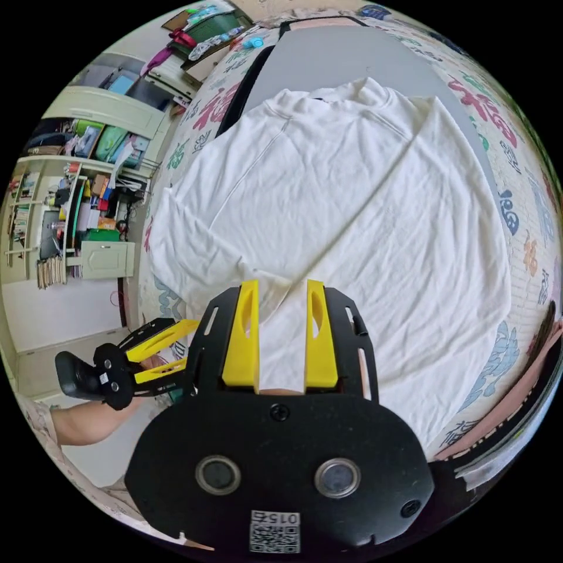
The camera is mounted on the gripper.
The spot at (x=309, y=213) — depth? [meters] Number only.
0.218
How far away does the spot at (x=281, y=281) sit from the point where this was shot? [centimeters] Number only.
24.4
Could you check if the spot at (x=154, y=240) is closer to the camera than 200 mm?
nope
